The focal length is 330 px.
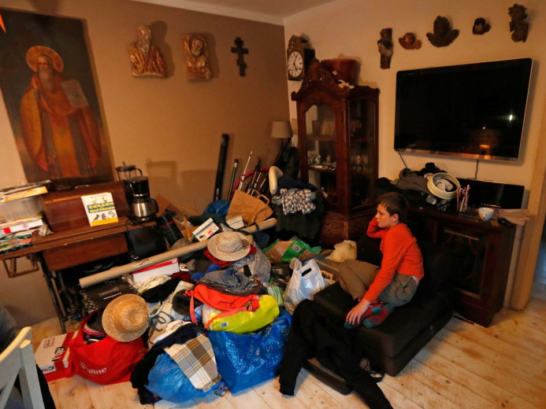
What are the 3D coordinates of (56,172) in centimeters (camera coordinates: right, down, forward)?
(-157, -23, 239)

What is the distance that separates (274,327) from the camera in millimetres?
1935

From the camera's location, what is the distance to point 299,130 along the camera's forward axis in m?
2.92

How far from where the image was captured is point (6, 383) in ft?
2.69

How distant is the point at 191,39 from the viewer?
9.02 ft

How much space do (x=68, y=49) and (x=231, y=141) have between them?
144 centimetres

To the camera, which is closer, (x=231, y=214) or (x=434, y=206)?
(x=434, y=206)

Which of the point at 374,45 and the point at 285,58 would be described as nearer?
the point at 374,45

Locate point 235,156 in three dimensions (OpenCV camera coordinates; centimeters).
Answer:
(-36, -48, 326)

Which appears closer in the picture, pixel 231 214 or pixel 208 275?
pixel 208 275

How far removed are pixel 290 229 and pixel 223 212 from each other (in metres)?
0.67

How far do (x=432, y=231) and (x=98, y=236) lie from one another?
7.25 feet

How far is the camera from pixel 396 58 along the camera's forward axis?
255 centimetres

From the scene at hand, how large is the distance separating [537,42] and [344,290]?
1804 millimetres

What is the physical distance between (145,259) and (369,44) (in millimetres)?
2397

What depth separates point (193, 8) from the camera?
2770mm

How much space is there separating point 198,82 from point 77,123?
1033 mm

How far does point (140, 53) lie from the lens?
255 cm

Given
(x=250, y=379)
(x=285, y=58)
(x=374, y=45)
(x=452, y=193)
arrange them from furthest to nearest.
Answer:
(x=285, y=58) > (x=374, y=45) > (x=452, y=193) > (x=250, y=379)

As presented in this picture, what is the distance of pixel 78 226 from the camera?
2.16 m

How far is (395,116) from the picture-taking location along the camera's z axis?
2.57 metres

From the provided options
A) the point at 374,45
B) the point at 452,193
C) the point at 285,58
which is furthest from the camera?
the point at 285,58

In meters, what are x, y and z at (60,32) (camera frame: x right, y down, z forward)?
(-1.46, -1.18, 2.27)
